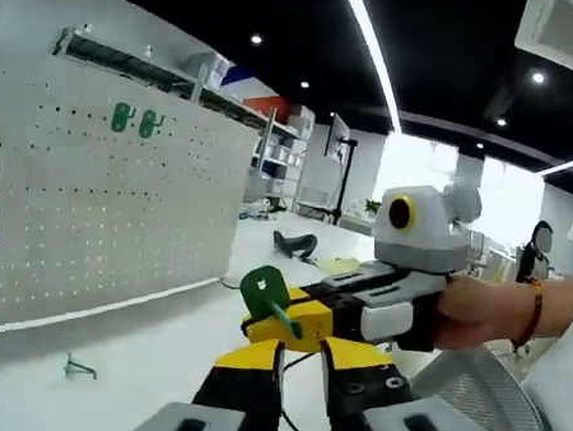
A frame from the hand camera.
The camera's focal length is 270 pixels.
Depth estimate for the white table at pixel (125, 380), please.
24.5 cm, roughly.
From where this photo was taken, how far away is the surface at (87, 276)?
Somewhere near 32.8 cm.
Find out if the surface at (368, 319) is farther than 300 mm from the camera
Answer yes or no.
no
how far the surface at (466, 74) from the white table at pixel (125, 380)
Straight line: 405.0 cm.
